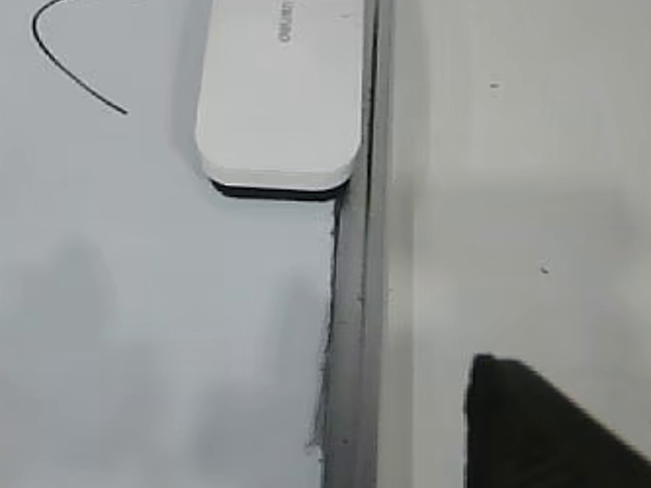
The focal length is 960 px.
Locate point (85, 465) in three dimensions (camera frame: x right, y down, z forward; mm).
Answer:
(-75, 69, 296)

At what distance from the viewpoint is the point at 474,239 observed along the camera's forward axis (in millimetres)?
364

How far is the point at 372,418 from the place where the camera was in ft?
1.020

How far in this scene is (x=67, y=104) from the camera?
0.380 meters

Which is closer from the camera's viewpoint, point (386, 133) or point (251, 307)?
point (251, 307)

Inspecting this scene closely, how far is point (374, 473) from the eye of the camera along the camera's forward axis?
29.9cm

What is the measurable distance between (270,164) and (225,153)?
17mm

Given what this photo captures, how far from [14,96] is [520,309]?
0.705 ft

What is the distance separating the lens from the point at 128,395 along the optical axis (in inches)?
12.24

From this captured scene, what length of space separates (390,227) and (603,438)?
26.5 cm

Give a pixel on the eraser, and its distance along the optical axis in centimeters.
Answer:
[280,65], 36.0 centimeters

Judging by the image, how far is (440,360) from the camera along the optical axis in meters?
0.334

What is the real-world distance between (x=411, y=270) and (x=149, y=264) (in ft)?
0.312

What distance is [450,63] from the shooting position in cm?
41.5

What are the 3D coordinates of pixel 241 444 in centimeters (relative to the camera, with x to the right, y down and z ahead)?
(-2.7, 6.3, 30.3)

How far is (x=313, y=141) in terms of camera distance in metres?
0.343

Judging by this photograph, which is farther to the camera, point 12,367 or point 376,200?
point 376,200
